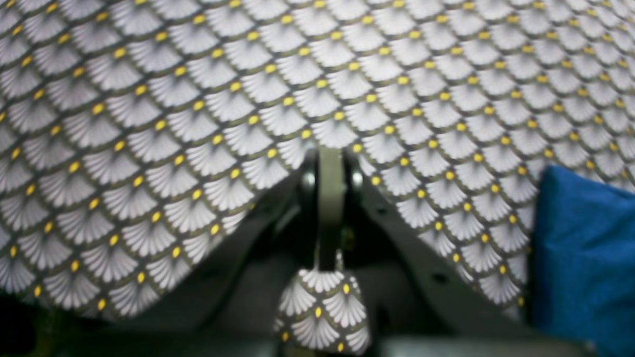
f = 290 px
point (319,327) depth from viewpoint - 18.9cm
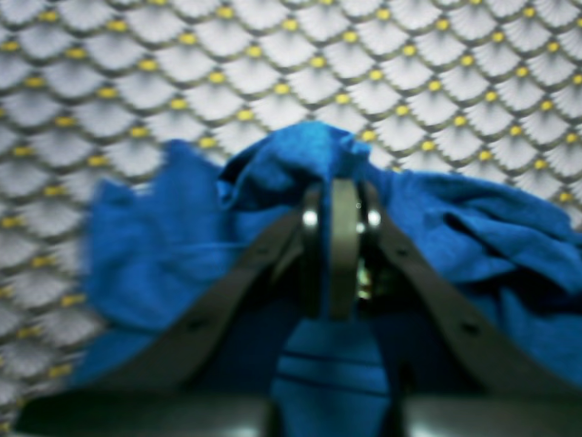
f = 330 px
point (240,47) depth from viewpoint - 20.1cm
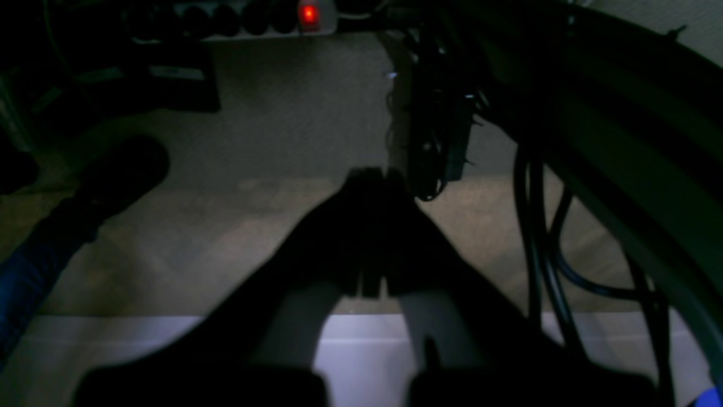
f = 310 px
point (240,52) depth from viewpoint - 58.2cm
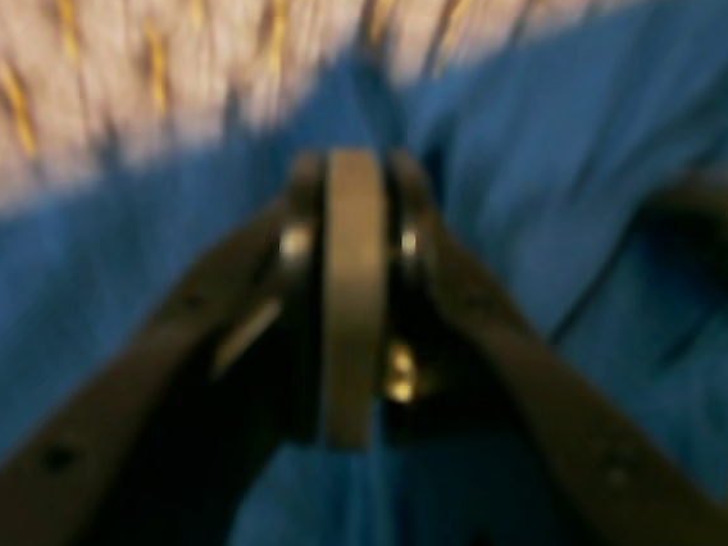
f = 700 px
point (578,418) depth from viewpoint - 6.9cm
